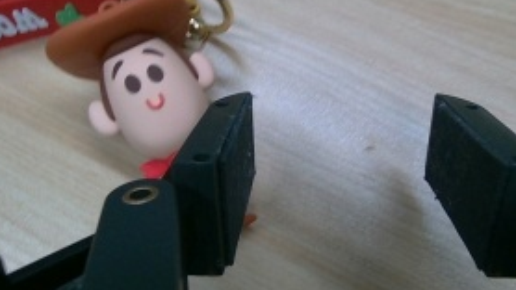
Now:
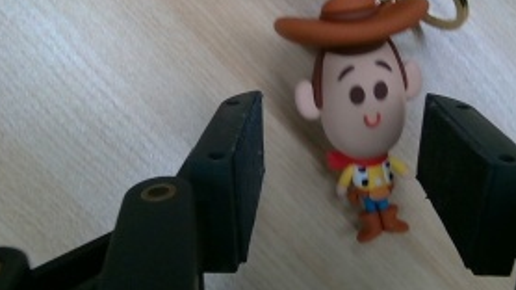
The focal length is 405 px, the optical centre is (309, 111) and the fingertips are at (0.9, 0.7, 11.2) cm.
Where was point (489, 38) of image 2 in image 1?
[286, 29]
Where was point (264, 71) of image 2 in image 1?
[79, 124]
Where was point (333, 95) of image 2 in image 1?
[114, 94]
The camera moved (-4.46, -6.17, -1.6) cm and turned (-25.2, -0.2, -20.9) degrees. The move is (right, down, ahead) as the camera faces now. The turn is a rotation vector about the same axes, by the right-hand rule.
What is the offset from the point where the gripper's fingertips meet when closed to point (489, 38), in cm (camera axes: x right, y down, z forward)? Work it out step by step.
Same point in image 1: (286, 29)
Lens distortion: small
Without the rotation = (286, 29) rotated by (25.2, 0.2, 20.9) degrees = (358, -189)
Parallax in y = -189 - 38 = -227 px
Pixels from centre = -189 - 111 = -300 px
Depth = (focal length * move down - pixels from centre * move ahead) / parallax = (405 * (-6.17) - (-300) * (-1.6)) / (-227) = (-2498.85 - 480) / (-227) = -2978.85 / (-227) = 13.1 cm
Right of the camera = (x - centre x) * depth / focal length = (489 - 309) * 13.1 / 405 = 5.8 cm
Down from the camera = (y - centre y) * depth / focal length = (38 - 111) * 13.1 / 405 = -2.4 cm
From the fingertips = (right, down, depth) - fingertips = (5.8, -2.4, 13.1) - (0.9, 0.7, 11.2) = (4.9, -3.1, 1.9) cm
Between the fingers? no
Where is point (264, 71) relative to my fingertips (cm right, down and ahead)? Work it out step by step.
Same point in image 1: (79, 124)
Lens distortion: small
Without the rotation = (79, 124) rotated by (25.2, 0.2, 20.9) degrees = (96, -159)
Parallax in y = -159 - 71 = -230 px
Pixels from centre = -159 - 111 = -270 px
Depth = (focal length * move down - pixels from centre * move ahead) / parallax = (405 * (-6.17) - (-270) * (-1.6)) / (-230) = (-2498.85 - 432) / (-230) = -2930.85 / (-230) = 12.7 cm
Right of the camera = (x - centre x) * depth / focal length = (264 - 309) * 12.7 / 405 = -1.4 cm
Down from the camera = (y - centre y) * depth / focal length = (71 - 111) * 12.7 / 405 = -1.3 cm
From the fingertips = (right, down, depth) - fingertips = (-1.4, -1.3, 12.7) - (0.9, 0.7, 11.2) = (-2.3, -2.0, 1.5) cm
Between the fingers? no
